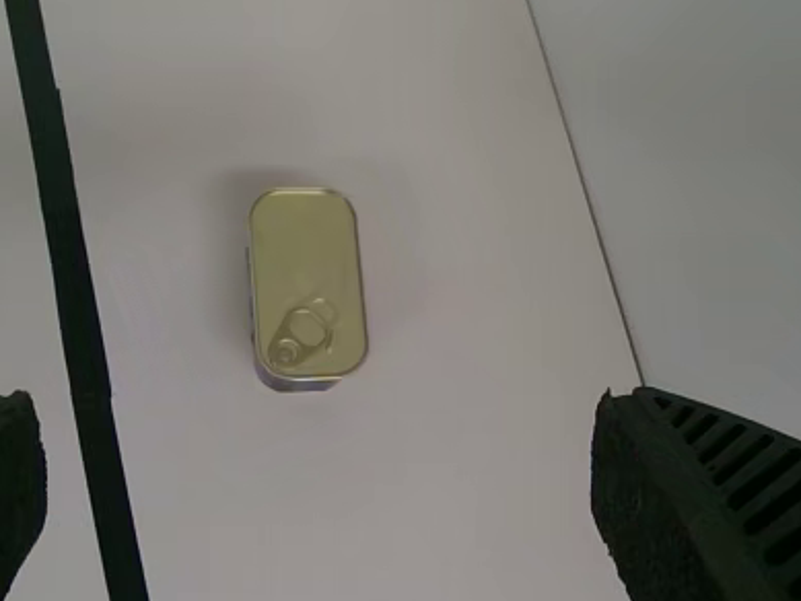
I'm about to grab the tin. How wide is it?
0.06 metres
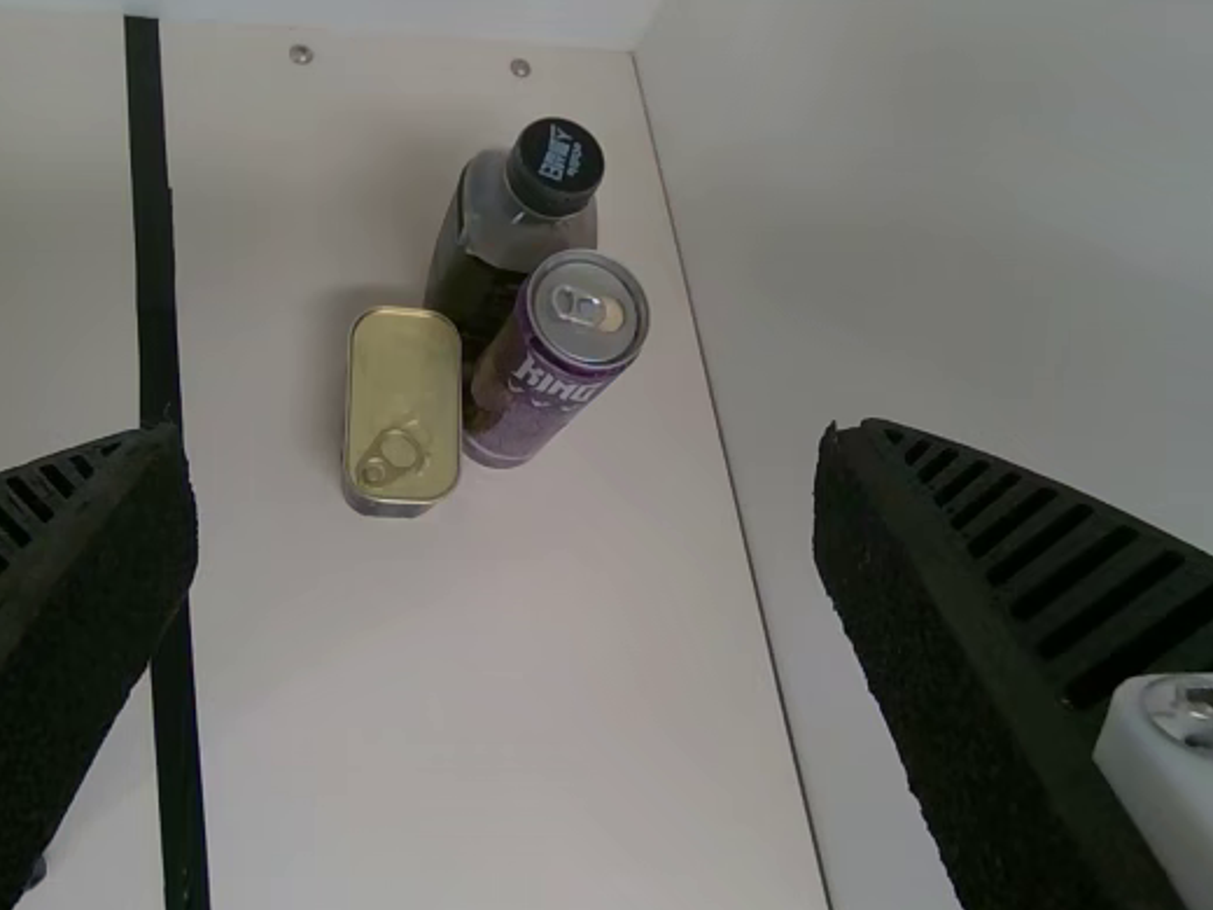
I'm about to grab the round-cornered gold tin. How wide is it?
0.06 metres
